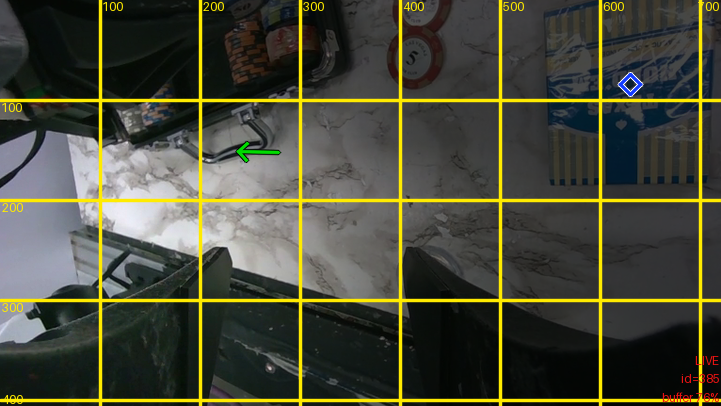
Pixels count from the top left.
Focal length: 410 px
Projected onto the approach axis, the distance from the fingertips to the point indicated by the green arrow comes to eight inches.
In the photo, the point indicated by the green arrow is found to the left of the gripper.
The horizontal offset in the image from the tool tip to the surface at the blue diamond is six inches right.
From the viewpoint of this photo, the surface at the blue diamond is eight inches away.
